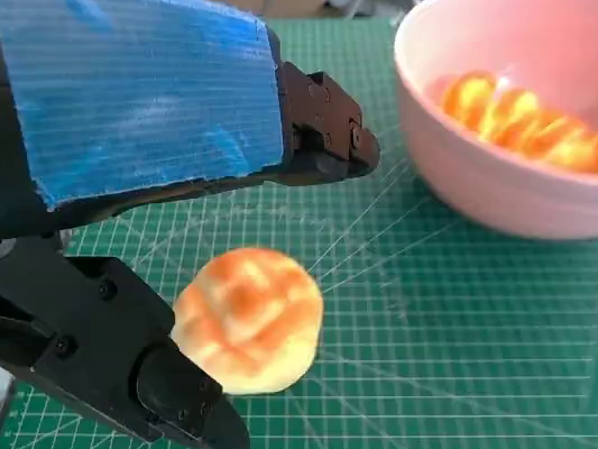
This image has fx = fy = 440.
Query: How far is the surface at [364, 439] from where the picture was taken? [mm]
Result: 213 mm
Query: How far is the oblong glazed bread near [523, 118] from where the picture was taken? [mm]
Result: 286 mm
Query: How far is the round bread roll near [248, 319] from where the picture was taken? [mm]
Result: 205 mm
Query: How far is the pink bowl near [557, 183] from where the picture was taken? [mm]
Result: 198 mm
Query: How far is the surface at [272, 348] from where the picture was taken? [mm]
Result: 204 mm
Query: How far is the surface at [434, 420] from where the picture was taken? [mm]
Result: 219 mm
